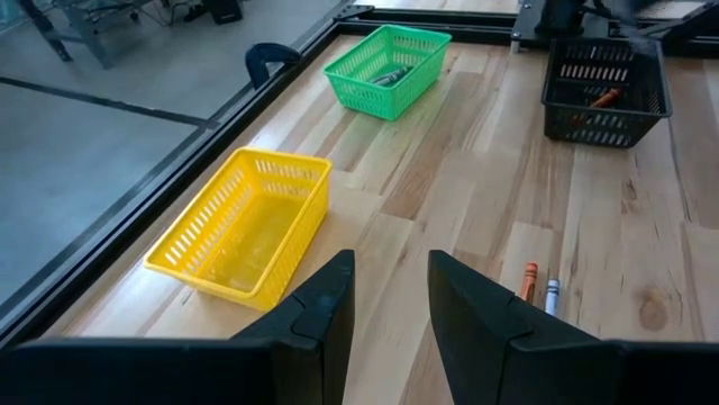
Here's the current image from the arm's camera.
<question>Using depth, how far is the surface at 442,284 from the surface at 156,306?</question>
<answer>roughly 33.2 centimetres</answer>
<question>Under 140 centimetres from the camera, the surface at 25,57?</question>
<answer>no</answer>
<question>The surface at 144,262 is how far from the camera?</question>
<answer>roughly 29.3 centimetres</answer>
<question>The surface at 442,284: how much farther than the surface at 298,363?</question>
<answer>roughly 4.9 centimetres</answer>
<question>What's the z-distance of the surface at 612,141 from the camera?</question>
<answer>roughly 38.0 centimetres</answer>
